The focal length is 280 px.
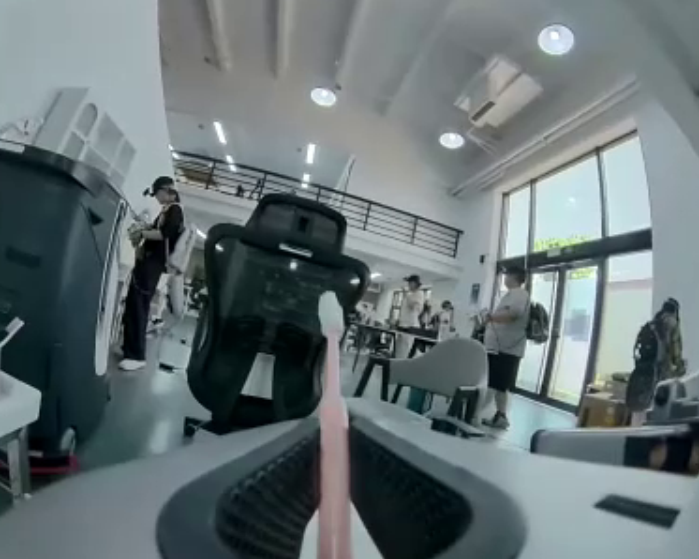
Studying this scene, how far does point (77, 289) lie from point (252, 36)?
6.998 metres

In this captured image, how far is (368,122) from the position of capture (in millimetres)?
6647

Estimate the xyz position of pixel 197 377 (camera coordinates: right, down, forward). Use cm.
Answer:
(-51.4, 33.7, 85.6)

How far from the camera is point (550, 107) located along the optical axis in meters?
4.126

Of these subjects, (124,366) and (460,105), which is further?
(460,105)

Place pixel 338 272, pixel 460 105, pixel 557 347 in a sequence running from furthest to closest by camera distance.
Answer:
pixel 460 105 > pixel 557 347 > pixel 338 272

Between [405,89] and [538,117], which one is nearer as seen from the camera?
[538,117]

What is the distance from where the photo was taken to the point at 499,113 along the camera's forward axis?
184.15 inches

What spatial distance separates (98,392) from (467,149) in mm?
7994

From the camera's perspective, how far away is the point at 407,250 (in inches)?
260.34

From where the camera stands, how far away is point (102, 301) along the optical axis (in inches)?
35.27

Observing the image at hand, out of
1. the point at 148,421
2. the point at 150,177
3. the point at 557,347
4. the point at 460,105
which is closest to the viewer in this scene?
the point at 148,421

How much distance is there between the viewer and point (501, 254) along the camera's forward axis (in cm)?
595.1

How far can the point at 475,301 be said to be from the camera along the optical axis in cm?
607.8

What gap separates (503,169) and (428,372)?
5994mm

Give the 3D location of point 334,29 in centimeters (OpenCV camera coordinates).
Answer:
(-23.9, -511.2, 466.1)

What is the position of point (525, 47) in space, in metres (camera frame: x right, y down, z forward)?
(2.957, -3.813, 3.507)

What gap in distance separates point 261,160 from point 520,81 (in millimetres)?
6152

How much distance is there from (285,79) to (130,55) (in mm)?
5165

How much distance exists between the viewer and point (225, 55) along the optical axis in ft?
17.184

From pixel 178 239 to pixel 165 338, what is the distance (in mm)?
1621

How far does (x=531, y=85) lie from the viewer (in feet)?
12.629

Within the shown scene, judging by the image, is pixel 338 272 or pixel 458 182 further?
pixel 458 182
